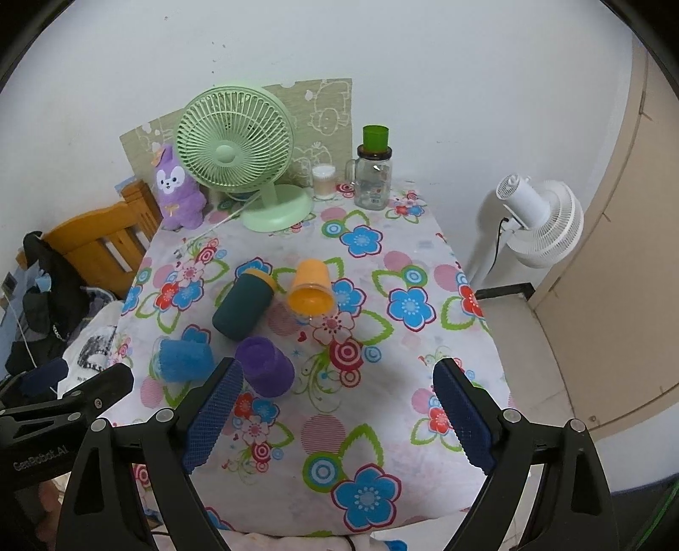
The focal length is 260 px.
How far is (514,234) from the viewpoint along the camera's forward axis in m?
0.636

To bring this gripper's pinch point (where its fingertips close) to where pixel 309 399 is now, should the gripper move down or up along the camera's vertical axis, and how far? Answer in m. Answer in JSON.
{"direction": "down", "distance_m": 0.112}

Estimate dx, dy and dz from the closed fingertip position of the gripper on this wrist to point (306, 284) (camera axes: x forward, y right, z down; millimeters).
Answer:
(232, -45, -45)

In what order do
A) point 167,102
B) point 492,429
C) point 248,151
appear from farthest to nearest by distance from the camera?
point 167,102
point 248,151
point 492,429

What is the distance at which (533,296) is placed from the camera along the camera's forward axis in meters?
1.150

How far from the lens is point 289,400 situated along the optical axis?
33.3 cm

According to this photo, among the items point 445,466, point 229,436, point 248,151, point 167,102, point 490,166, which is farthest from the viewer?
point 490,166

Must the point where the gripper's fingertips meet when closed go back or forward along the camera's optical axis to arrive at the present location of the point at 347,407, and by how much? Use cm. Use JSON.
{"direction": "forward", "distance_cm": 19.4}

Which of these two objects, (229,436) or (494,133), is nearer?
(229,436)

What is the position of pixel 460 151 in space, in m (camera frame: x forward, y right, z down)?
(0.598, 0.343, -0.388)

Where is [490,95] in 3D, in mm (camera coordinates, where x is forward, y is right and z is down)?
(450, 400, -511)

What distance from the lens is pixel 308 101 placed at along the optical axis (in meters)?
0.474

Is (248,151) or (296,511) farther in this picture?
(248,151)

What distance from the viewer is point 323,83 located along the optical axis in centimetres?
44.1

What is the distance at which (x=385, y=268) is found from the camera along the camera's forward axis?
1.529 ft

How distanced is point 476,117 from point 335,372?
27.72 inches

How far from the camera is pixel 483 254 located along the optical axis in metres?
0.941

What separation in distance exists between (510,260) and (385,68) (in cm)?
101.0

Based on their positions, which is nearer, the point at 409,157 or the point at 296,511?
the point at 296,511

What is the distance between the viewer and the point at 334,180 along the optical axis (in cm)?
57.5

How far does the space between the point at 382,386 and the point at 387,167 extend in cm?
41.8

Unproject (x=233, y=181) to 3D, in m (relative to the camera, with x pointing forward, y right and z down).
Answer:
(0.408, -0.185, -0.192)

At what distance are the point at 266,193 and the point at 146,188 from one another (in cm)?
37.4

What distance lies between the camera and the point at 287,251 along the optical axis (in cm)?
50.5

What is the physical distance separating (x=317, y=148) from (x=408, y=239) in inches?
12.53

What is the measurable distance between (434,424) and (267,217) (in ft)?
1.669

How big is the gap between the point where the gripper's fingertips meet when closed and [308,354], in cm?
25.6
